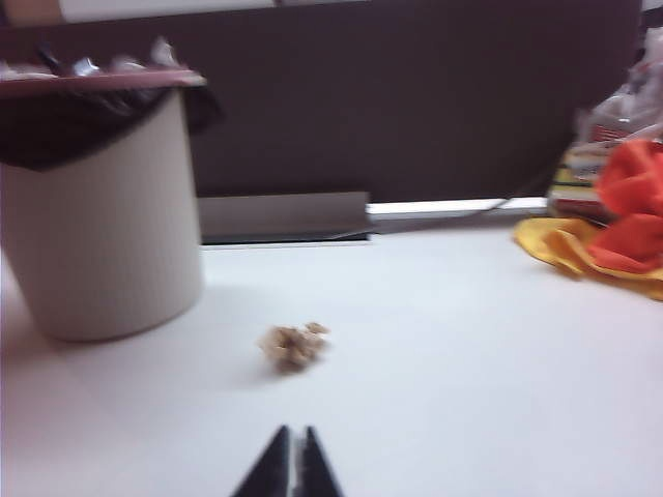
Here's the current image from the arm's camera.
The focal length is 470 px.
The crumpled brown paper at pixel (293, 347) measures 0.037m across.
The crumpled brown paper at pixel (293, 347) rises 0.026m from the table.
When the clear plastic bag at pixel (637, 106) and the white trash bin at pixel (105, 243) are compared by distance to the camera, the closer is the white trash bin.
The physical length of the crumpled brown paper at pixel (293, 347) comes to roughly 0.062m.
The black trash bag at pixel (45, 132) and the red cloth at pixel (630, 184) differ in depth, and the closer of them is the black trash bag.
